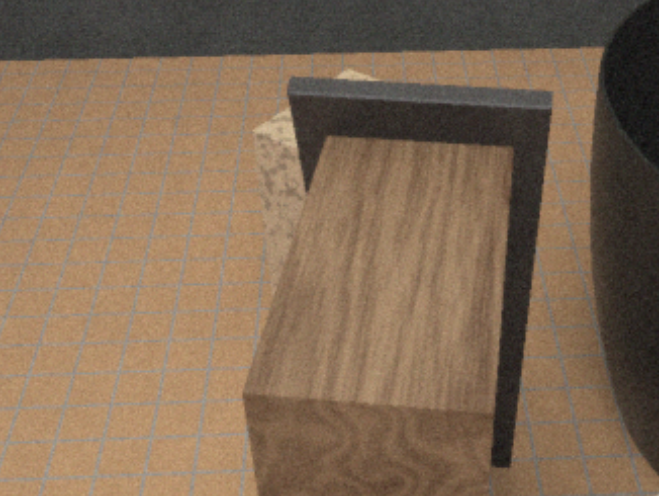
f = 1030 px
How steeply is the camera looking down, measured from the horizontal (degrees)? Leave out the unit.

38

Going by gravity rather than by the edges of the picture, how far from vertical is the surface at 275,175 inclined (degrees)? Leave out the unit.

0

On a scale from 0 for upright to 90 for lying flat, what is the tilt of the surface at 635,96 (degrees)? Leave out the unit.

4

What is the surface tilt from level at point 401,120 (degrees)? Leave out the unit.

74

